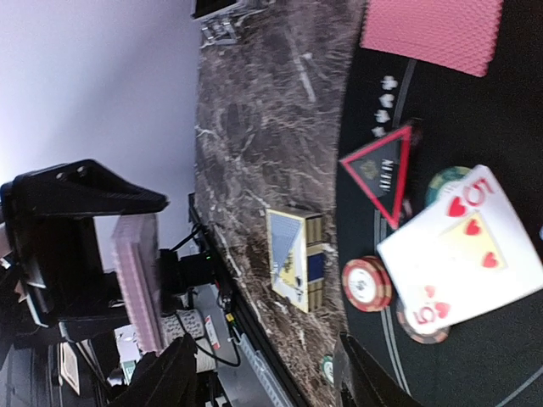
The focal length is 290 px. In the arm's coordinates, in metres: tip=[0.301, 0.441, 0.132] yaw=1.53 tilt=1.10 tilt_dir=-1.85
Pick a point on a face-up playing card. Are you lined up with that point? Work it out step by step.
Face-up playing card: pixel (462, 260)
Spot straight below the gripper: (430, 276)
Offset right in the picture: about 0.017 m
Offset up in the picture: about 0.016 m
Picture right, in the arm's axes = (cos(yaw), sin(yaw)) = (cos(1.53), sin(1.53)) = (0.041, 0.999)
Picture up, in the arm's axes = (-sin(yaw), cos(yaw)) = (-0.999, 0.041)
Move = offset right * picture right + offset up * picture up = 0.017 * (0.041, 0.999) + 0.016 * (-0.999, 0.041) = (-0.015, 0.018) m
New position = tip + move = (0.301, 0.441) + (-0.015, 0.018) = (0.286, 0.459) m
Length of the move = sqrt((-0.015)^2 + 0.018^2) = 0.023 m
Lined up (within 0.02 m)? 0.023 >= 0.02, so no
